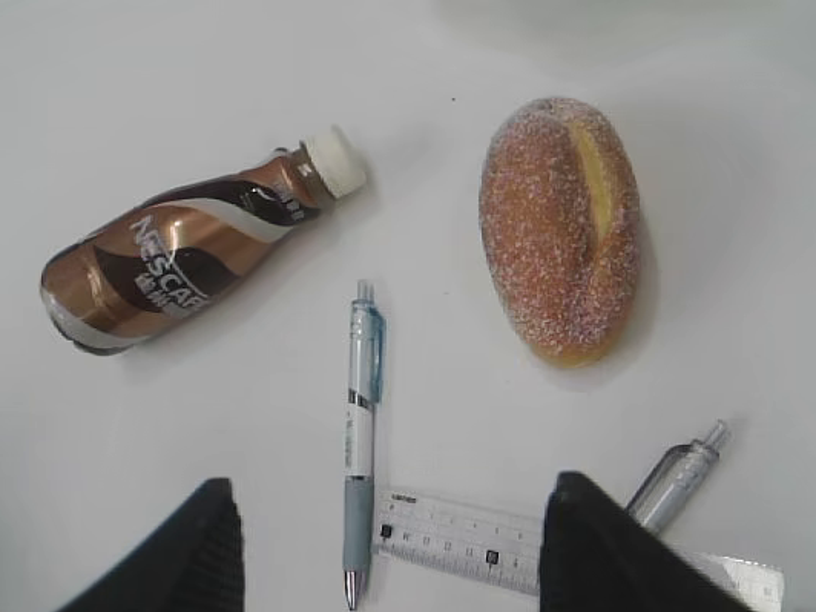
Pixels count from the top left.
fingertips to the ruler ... 8 in.
